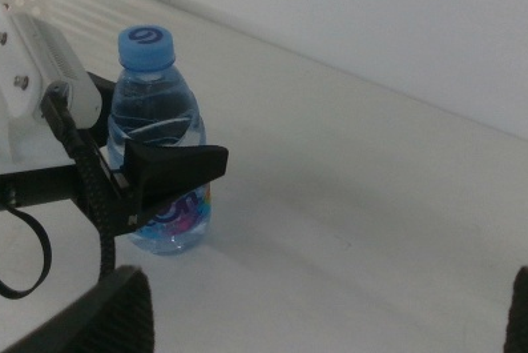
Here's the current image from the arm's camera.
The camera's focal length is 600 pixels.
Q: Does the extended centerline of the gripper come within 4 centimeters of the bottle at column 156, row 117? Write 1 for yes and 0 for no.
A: 0
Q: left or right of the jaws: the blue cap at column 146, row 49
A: left
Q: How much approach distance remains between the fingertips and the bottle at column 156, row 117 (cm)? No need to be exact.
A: About 25 centimeters along the axis.
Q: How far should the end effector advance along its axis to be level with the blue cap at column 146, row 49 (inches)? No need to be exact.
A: Something like 9 inches.
